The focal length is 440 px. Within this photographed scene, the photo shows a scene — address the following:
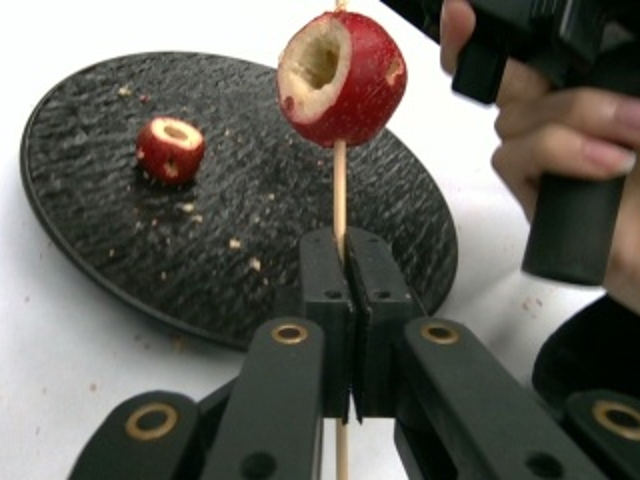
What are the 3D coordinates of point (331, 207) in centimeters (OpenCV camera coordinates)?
(0.5, -1.7, 23.0)

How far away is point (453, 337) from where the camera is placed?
7.0 cm

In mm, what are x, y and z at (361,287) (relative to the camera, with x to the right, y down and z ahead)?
(8, 9, 83)

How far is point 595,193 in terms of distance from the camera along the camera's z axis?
13.7 cm

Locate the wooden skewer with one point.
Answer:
(341, 189)

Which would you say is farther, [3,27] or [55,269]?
[3,27]

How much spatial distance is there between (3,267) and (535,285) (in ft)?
0.89

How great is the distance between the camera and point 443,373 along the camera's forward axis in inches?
2.43

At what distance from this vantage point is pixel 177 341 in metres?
0.16

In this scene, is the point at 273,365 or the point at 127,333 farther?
the point at 127,333

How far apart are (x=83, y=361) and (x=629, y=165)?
0.18m

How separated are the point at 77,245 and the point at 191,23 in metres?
0.27

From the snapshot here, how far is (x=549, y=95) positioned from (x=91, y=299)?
0.18m

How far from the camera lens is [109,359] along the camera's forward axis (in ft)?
0.47

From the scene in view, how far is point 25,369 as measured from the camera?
0.13 meters

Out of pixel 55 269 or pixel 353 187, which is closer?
pixel 55 269

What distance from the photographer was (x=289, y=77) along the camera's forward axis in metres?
0.10

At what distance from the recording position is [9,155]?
0.18 metres

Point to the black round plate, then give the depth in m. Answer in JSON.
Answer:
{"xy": [99, 249], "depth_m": 0.146}
